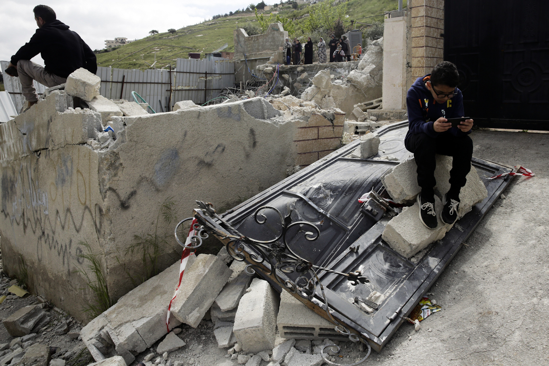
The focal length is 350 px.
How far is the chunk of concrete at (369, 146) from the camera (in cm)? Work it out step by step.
Opposite edges: (369, 132), (369, 157)
Actual size ≈ 24.9 cm
Size in the image = 157 − 132 = 25 px
Distance from the camera = focal length × actual size ÷ size in the image = 350 × 24.9 ÷ 25 = 348.6 cm
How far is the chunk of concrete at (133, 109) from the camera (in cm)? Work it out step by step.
Opposite edges: (117, 105), (149, 113)
Actual size ≈ 38.4 cm
Size in the image = √((149 − 117)² + (113 − 105)²) = 33 px
Distance from the camera = focal length × actual size ÷ size in the image = 350 × 38.4 ÷ 33 = 407.3 cm
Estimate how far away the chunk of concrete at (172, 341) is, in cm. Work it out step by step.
Opposite edges: (176, 335), (159, 354)
Actual size ≈ 18.5 cm
Size in the image = √((176 − 159)² + (354 − 335)²) = 25 px
Distance from the camera = focal length × actual size ÷ size in the image = 350 × 18.5 ÷ 25 = 259.0 cm
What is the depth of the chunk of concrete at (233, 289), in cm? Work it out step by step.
Opposite edges: (246, 273), (221, 309)
Actual size ≈ 33.8 cm
Size in the image = √((246 − 221)² + (309 − 273)²) = 44 px
Distance from the camera = focal length × actual size ÷ size in the image = 350 × 33.8 ÷ 44 = 268.9 cm
